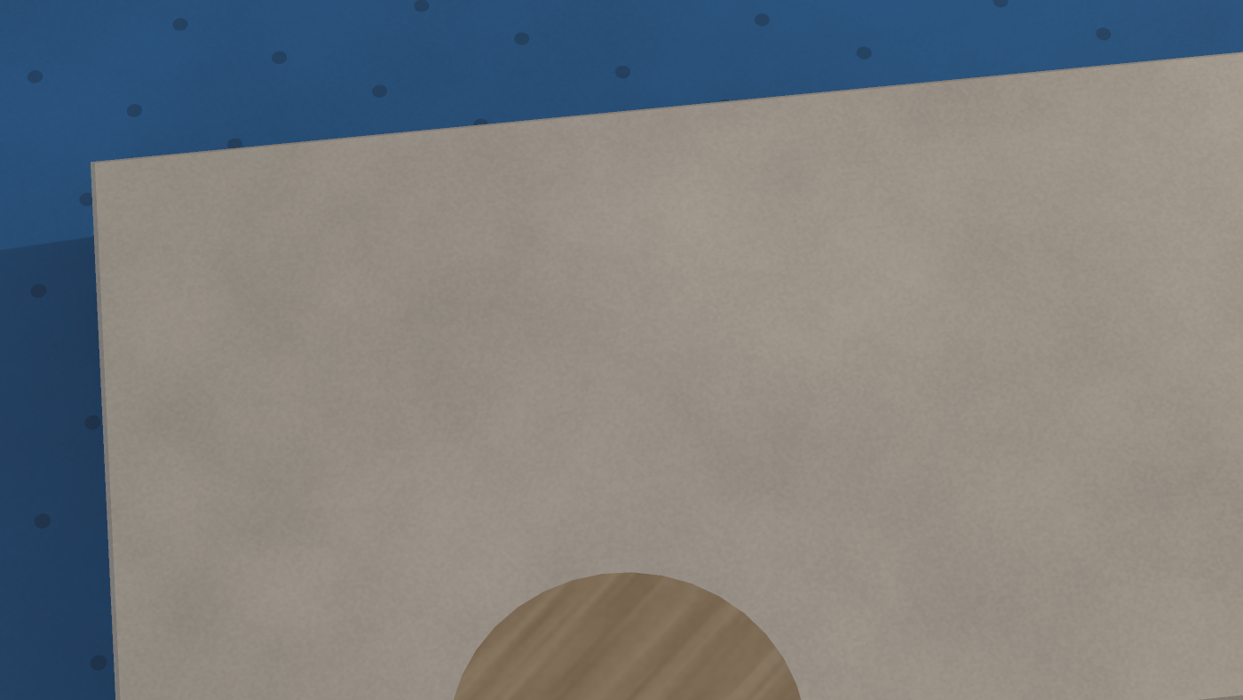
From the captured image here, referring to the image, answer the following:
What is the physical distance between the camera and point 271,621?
1.611 feet

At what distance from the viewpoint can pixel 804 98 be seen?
53.5cm

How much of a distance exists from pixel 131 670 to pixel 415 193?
9.4cm

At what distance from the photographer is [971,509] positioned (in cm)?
50.1

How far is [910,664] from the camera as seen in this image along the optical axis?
48.9 centimetres

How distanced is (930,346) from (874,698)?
2.43 inches

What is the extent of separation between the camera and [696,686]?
0.877 ft

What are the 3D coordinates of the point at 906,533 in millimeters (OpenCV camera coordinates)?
(45, 29, 499)

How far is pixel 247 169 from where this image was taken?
52.8cm

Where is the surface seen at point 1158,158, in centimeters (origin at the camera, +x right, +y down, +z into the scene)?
(8.9, -3.2, 53.0)

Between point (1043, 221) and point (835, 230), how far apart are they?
3.5 centimetres

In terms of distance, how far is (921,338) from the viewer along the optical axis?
1.689ft

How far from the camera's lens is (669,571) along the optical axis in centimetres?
49.6

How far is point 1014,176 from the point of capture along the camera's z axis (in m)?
0.529

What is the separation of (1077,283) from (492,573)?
0.108 metres

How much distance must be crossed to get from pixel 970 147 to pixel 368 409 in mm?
110

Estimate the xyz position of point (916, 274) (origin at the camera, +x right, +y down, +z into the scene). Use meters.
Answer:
(0.048, -0.012, 0.520)

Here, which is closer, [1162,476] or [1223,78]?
[1162,476]
